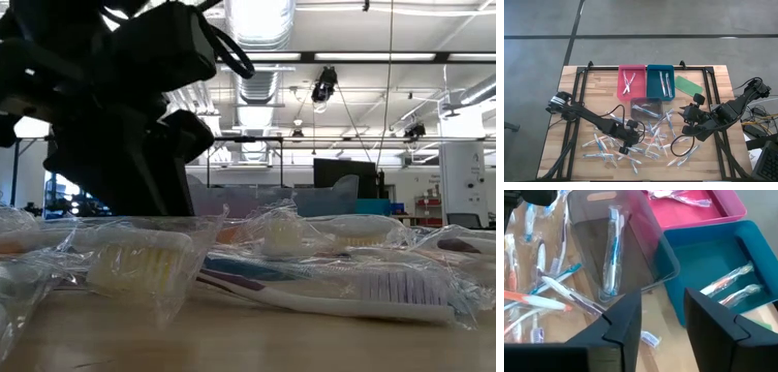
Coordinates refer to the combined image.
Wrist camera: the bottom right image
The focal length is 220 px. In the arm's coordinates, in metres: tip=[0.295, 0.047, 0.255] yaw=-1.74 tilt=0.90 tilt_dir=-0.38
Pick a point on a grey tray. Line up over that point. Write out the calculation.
Grey tray: pixel (635, 277)
Going straight down, the gripper lands at: (608, 355)
Gap right in the picture ~ 0.038 m
Gap up in the picture ~ 0.139 m
Picture right, in the arm's axes = (cos(yaw), sin(yaw)) = (cos(-1.74), sin(-1.74)) = (-0.168, -0.986)
Picture up, in the arm's axes = (-sin(yaw), cos(yaw)) = (0.986, -0.168)
Move = gap right * picture right + gap up * picture up = 0.038 * (-0.168, -0.986) + 0.139 * (0.986, -0.168) = (0.131, -0.061) m
New position = tip + move = (0.295, 0.047) + (0.131, -0.061) = (0.426, -0.014) m
Distance to move = sqrt(0.131**2 + (-0.061)**2) = 0.145 m
Lined up to begin with (within 0.02 m)? 0.145 >= 0.02, so no
